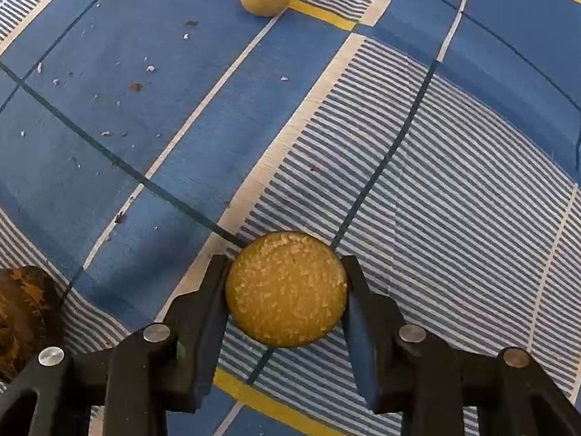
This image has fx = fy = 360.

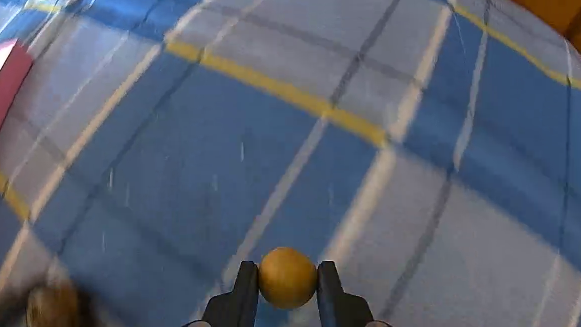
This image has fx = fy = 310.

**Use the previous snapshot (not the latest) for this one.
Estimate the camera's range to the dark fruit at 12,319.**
The dark fruit at 12,319 sits about 8.9 cm away.

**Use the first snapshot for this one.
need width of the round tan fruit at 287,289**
Best guess: 3.5 cm.

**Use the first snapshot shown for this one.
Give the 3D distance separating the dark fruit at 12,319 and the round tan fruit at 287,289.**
It's about 9.7 cm.

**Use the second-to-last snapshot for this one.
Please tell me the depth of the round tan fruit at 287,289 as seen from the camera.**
The round tan fruit at 287,289 sits about 9.8 cm away.

